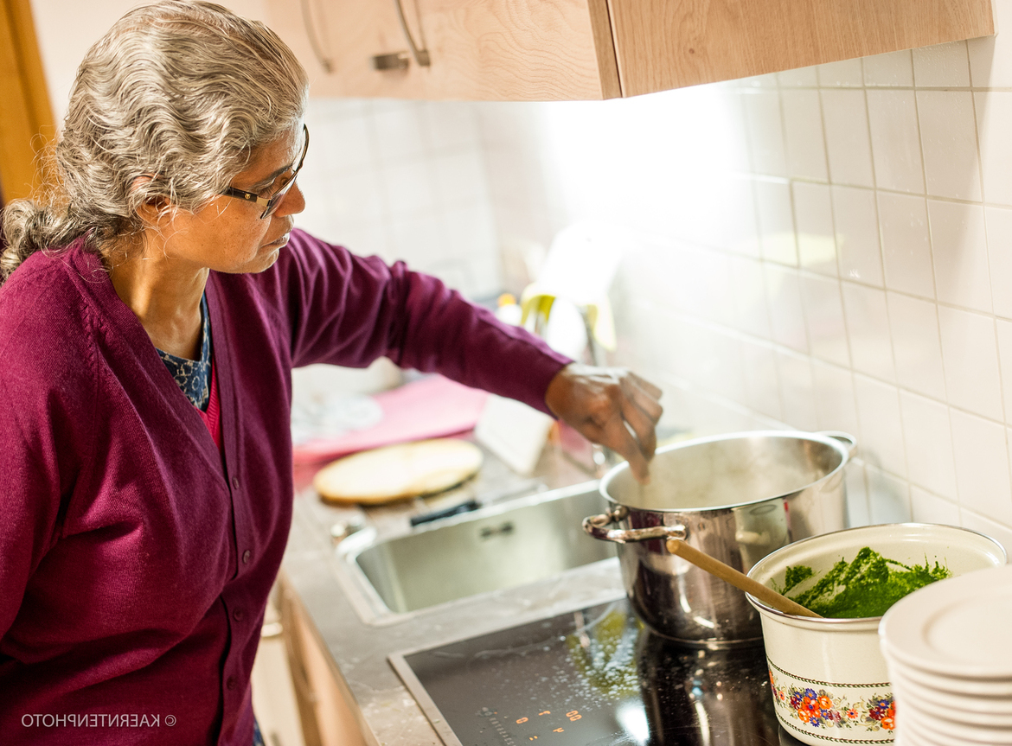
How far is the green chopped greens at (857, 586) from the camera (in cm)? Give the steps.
Endpoints: (793, 601), (938, 562)
Physical span ≈ 14.1 cm
Span in pixels = sqrt((938 - 793)^2 + (601 - 562)^2) = 150 px
Focal length ≈ 1030 px
Distance from the camera = focal length * physical span / span in pixels = 1030 * 14.1 / 150 = 96.8 cm
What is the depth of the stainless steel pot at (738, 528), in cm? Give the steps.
Endpoints: (582, 523), (849, 523)
Physical span ≈ 28.6 cm
Span in pixels = 849 - 582 = 267 px
Distance from the camera = focal length * physical span / span in pixels = 1030 * 28.6 / 267 = 110.3 cm
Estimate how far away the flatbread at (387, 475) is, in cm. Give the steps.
Endpoints: (315, 488), (482, 454)
Physical span ≈ 32.6 cm
Span in pixels = sqrt((482 - 315)^2 + (488 - 454)^2) = 170 px
Distance from the camera = focal length * physical span / span in pixels = 1030 * 32.6 / 170 = 197.5 cm
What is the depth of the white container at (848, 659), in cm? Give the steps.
Endpoints: (755, 564), (1004, 564)
Physical span ≈ 21.2 cm
Span in pixels = 1004 - 755 = 249 px
Distance from the camera = focal length * physical span / span in pixels = 1030 * 21.2 / 249 = 87.7 cm
